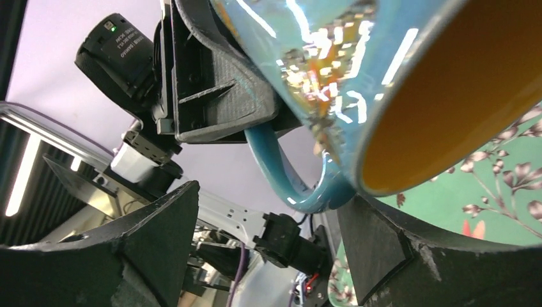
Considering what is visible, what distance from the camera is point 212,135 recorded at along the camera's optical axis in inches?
6.00

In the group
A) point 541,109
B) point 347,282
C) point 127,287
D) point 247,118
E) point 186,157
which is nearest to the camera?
point 127,287

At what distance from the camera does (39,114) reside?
826mm

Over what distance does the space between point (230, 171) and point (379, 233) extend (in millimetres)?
761

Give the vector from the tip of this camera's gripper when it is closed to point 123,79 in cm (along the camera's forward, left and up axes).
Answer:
(8.3, 12.2, 8.0)

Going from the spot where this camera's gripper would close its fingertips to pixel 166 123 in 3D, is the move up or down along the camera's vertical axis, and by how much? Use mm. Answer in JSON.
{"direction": "up", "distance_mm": 37}

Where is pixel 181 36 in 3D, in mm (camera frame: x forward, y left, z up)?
(174, 56, 74)

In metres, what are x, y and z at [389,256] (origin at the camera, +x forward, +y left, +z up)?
(0.081, -0.036, -0.030)

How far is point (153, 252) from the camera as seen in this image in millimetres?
90

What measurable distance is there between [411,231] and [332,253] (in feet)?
1.67

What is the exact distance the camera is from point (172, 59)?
0.607ft

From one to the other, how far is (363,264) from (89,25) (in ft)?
2.85

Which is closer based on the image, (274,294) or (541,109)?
(541,109)

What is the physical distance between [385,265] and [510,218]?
279 mm

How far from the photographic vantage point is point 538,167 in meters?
0.27

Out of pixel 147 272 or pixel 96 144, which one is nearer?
pixel 147 272

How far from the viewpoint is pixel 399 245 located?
7.5 centimetres

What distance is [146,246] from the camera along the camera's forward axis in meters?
0.09

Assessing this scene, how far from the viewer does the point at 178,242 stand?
11.3 cm

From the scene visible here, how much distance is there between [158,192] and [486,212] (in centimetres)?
50.4

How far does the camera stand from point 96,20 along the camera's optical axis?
2.290ft

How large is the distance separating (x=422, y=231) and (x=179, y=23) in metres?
0.17

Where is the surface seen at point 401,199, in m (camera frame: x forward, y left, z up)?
(0.440, -0.210, -0.072)

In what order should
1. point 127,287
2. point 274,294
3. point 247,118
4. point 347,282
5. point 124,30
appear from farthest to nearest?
1. point 274,294
2. point 347,282
3. point 124,30
4. point 247,118
5. point 127,287

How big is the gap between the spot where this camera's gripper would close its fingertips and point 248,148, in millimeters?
662

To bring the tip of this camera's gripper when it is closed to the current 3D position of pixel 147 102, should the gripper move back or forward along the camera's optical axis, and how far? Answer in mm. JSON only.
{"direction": "forward", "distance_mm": 121}

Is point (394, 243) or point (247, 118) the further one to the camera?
point (247, 118)
